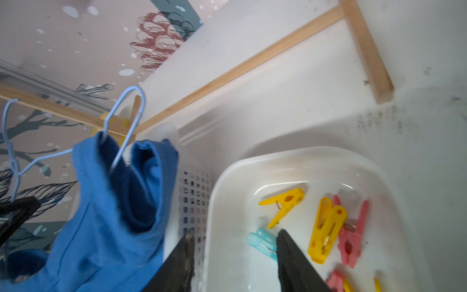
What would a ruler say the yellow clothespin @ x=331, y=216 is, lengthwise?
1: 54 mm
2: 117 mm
1: 54 mm
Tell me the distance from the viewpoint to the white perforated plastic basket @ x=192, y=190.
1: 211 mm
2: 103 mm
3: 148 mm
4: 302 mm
1: 211 mm
